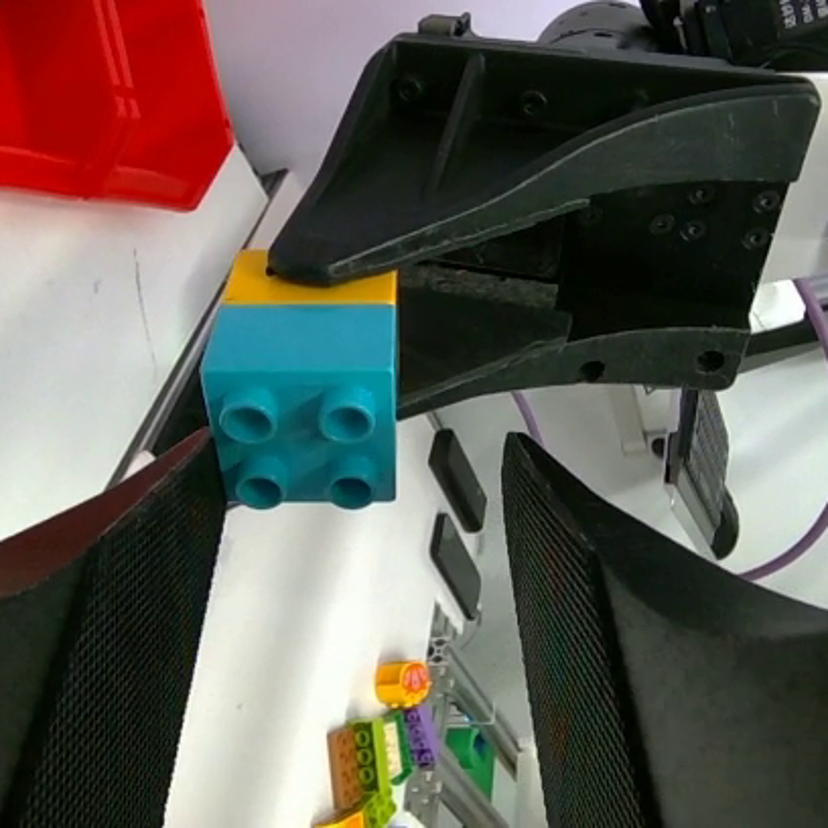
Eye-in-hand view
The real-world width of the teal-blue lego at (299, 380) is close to 3.0 cm.
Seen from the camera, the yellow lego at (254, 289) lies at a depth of 14.1 cm.
